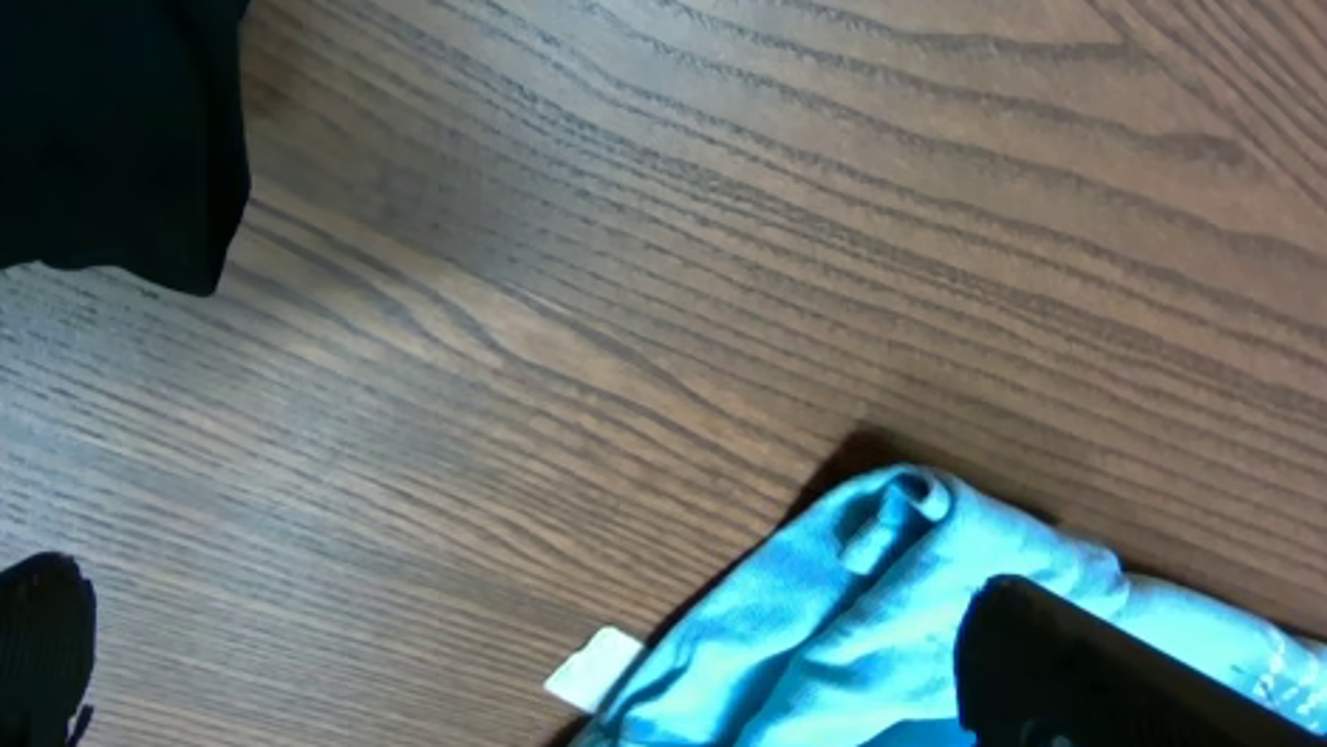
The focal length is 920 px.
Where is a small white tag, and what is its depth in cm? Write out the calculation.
Location: (581, 680)
Edge pixels: (564, 701), (628, 637)
Size in the image = √((628 - 564)² + (701 - 637)²) = 91 px
Physical size ≈ 2.6 cm
Distance = focal length × physical size / size in the image = 920 × 2.6 / 91 = 26.3 cm
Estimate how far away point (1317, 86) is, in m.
0.231
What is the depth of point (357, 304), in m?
0.197
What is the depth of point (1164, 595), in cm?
28.2
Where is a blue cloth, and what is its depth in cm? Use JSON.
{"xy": [790, 691], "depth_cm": 25.2}
